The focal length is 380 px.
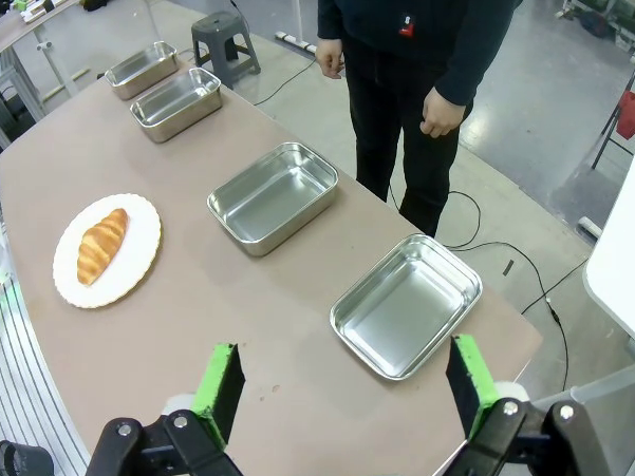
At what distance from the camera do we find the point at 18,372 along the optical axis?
60.4 centimetres

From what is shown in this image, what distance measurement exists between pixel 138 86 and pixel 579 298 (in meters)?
1.78

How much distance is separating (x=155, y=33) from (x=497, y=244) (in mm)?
1797

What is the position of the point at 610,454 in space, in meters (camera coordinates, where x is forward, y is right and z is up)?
(0.989, 1.138, -0.842)

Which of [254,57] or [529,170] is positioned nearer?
[529,170]

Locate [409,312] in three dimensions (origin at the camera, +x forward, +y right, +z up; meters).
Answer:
(0.507, 0.126, -0.103)

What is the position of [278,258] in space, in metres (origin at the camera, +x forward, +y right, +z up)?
(0.566, -0.058, -0.030)

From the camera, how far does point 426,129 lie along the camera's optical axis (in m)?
0.82

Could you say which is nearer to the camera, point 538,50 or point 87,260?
point 87,260

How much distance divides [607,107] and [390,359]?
275.5cm

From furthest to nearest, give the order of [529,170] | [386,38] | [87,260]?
[529,170] > [386,38] > [87,260]

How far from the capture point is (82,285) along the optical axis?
549mm

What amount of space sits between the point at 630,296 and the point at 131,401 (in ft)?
2.61

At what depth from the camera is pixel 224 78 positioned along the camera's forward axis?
2198 millimetres

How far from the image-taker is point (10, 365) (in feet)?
1.99

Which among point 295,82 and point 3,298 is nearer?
point 3,298

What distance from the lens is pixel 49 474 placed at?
1.597 feet

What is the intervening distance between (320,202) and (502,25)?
0.47m

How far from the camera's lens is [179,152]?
0.71m

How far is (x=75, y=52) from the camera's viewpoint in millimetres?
2849

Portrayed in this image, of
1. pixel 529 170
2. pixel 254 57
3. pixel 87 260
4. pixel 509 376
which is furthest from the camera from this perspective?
pixel 254 57

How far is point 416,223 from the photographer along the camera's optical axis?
4.378 feet

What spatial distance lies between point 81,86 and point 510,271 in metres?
3.15
